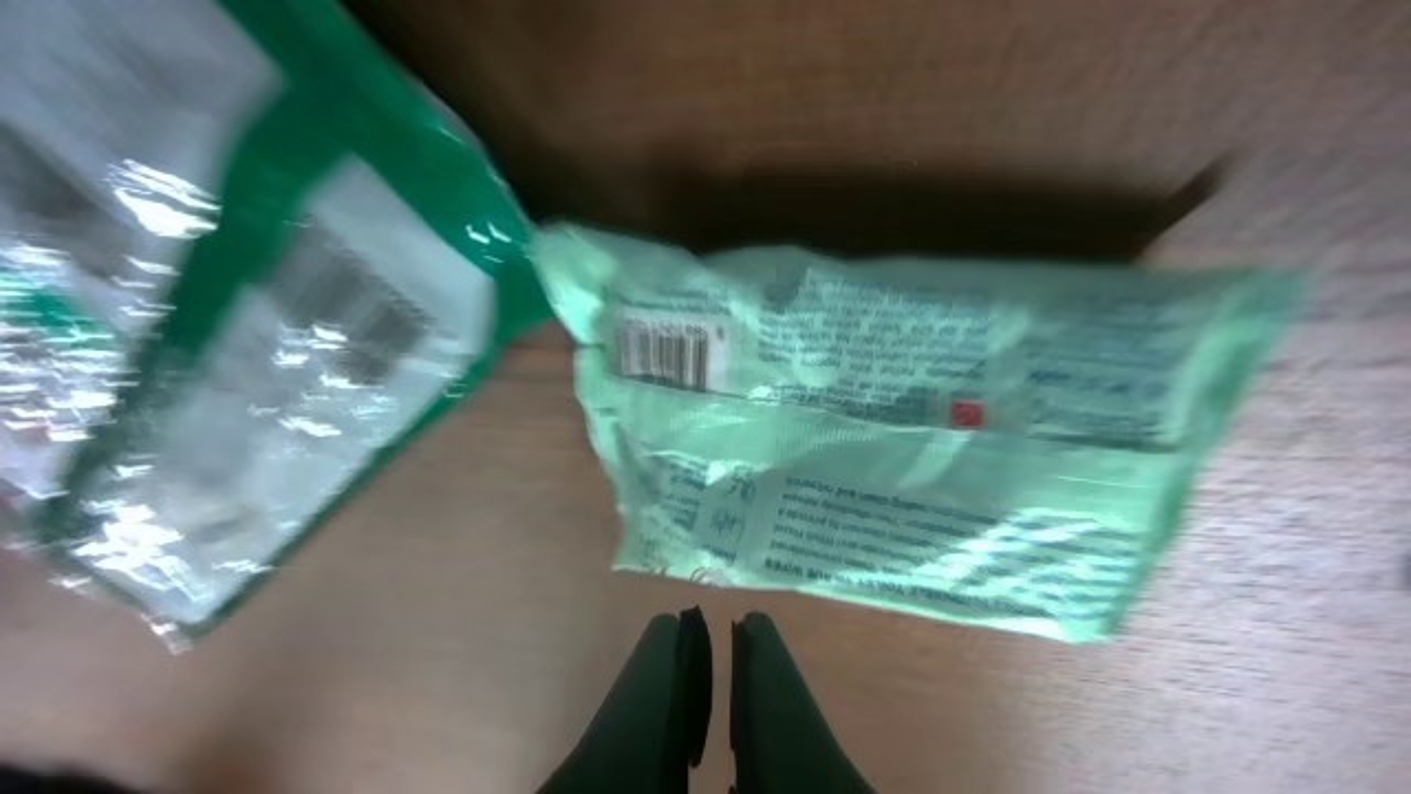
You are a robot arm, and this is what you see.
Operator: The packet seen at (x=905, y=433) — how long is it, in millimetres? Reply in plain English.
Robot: Measured along its longest side, the packet seen at (x=905, y=433) is about 111 mm.
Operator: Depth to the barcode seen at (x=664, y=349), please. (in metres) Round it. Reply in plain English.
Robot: In camera coordinates, the barcode seen at (x=664, y=349) has a depth of 0.14 m.
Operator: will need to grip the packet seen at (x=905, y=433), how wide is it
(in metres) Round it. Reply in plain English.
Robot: Edge to edge, the packet seen at (x=905, y=433) spans 0.06 m.
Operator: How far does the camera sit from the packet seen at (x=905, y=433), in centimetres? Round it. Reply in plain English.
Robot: From the viewpoint of this photo, the packet seen at (x=905, y=433) is 12 cm away.
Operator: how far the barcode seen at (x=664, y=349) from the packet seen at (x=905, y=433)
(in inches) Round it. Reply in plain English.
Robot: The actual distance between the barcode seen at (x=664, y=349) and the packet seen at (x=905, y=433) is close to 2 in.
